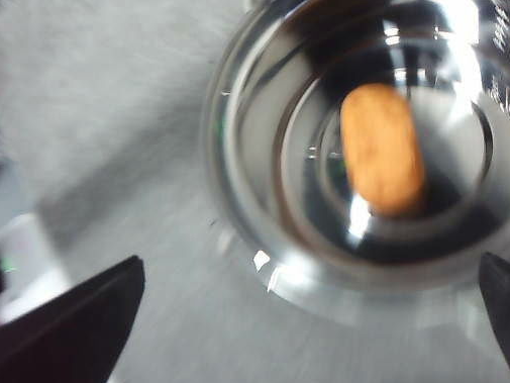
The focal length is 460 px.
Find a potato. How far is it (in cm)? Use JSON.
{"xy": [385, 166], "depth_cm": 29.5}
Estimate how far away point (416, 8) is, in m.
0.32
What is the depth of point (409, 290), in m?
0.23
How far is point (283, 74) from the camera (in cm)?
33.5
